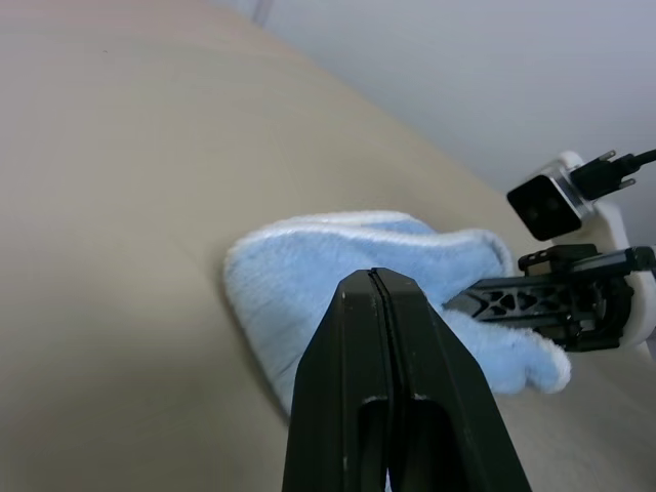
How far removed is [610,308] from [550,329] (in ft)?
0.102

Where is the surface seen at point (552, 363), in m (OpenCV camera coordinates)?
(0.107, 0.055, 0.191)

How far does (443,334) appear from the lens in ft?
0.227

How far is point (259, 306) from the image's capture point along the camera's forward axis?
0.166 meters

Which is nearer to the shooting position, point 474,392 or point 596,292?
point 474,392

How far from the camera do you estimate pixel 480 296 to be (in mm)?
212

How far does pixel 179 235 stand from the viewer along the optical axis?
0.199 meters

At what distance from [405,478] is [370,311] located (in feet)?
0.090

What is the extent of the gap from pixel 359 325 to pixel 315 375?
0.038ft

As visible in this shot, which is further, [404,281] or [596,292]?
[596,292]

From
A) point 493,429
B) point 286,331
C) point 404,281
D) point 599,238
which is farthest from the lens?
point 599,238

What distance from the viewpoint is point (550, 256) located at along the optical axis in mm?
229

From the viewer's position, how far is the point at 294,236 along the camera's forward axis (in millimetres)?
174

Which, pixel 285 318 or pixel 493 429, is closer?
pixel 493 429

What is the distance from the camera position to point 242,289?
173 millimetres

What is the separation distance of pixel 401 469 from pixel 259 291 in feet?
0.369

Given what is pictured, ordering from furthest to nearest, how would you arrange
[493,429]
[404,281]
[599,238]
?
1. [599,238]
2. [404,281]
3. [493,429]

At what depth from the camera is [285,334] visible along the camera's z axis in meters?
0.158

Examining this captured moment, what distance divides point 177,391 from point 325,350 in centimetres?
9.3

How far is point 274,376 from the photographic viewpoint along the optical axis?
0.155 metres

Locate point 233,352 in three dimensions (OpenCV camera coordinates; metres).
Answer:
(-0.038, 0.042, 0.163)

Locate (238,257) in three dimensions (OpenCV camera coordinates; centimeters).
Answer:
(-3.9, 0.4, 17.7)
